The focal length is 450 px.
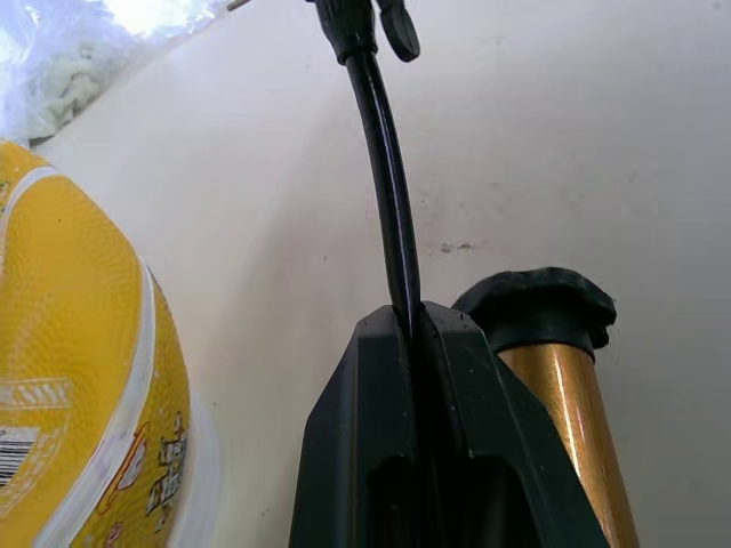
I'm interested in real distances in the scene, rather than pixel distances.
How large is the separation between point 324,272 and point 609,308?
0.12m

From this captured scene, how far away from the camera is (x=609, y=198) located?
17.0cm

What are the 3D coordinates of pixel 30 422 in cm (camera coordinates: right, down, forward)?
(-7.8, 3.4, 10.3)

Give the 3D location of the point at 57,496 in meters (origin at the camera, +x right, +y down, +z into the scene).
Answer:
(-0.064, 0.046, 0.092)

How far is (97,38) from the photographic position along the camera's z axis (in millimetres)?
541

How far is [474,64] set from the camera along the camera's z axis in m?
0.26

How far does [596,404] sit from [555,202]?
96mm

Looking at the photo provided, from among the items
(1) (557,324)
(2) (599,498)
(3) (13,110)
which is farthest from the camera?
(3) (13,110)

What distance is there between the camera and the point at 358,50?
0.10 m

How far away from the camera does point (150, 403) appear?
113mm

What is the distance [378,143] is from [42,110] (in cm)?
56.6

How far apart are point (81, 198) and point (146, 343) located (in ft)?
0.19

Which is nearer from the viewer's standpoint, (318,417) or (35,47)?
(318,417)

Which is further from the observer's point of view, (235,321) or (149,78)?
(149,78)

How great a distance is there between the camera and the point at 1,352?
11.1 centimetres

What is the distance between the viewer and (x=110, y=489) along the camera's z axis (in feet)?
0.32

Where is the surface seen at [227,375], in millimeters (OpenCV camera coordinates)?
(-58, 41, 188)

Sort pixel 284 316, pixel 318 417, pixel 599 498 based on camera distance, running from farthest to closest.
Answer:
1. pixel 284 316
2. pixel 599 498
3. pixel 318 417

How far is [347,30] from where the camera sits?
0.10 meters

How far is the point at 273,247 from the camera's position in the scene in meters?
0.23

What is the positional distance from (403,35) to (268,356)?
12.9cm

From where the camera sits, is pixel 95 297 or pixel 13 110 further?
pixel 13 110
